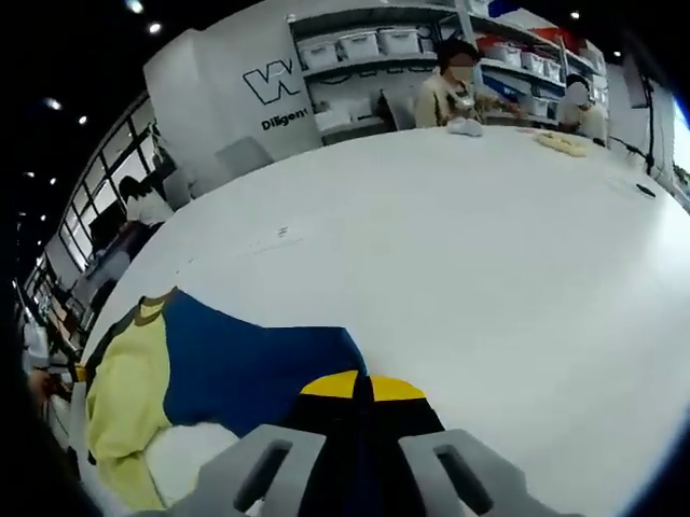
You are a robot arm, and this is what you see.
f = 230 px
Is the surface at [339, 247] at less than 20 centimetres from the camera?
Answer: no
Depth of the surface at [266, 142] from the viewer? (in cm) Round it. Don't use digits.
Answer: one hundred ninety-seven centimetres
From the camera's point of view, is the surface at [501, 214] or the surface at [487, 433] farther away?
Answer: the surface at [501, 214]
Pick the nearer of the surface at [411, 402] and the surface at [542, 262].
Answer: the surface at [411, 402]
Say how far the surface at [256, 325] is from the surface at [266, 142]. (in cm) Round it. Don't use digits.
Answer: two hundred forty-one centimetres
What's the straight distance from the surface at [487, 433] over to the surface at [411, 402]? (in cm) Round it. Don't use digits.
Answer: seven centimetres
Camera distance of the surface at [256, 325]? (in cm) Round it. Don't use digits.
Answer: nineteen centimetres
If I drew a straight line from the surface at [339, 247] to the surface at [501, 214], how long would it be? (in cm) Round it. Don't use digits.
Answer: twenty-one centimetres
